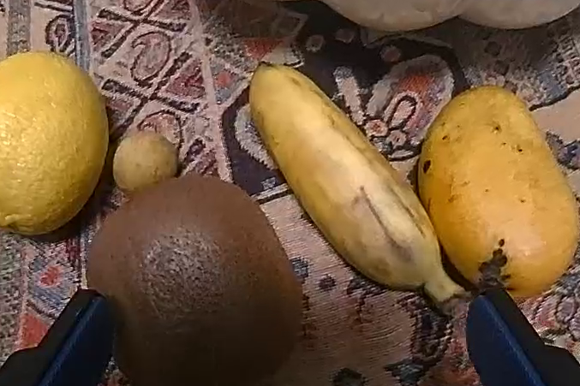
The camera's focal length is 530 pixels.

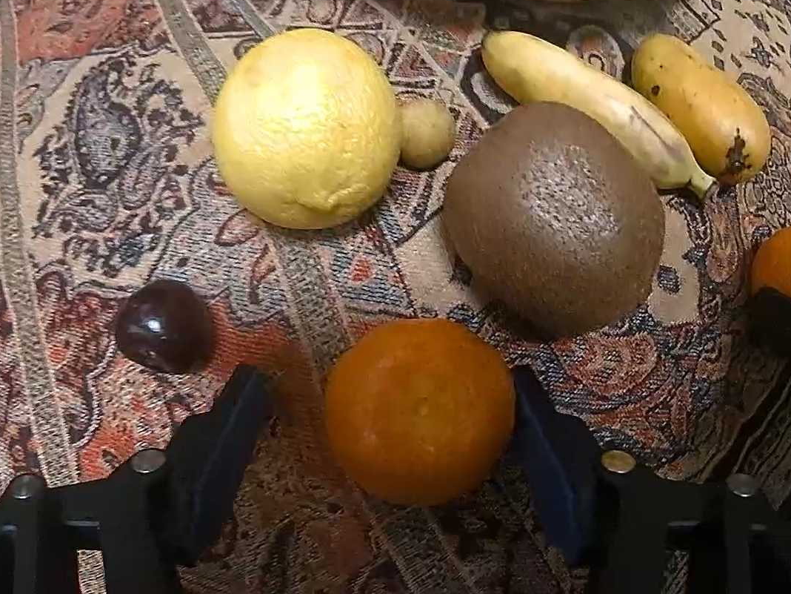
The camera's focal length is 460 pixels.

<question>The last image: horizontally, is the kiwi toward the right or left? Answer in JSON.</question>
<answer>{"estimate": "right"}</answer>
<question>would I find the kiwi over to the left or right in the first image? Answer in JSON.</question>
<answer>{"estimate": "left"}</answer>
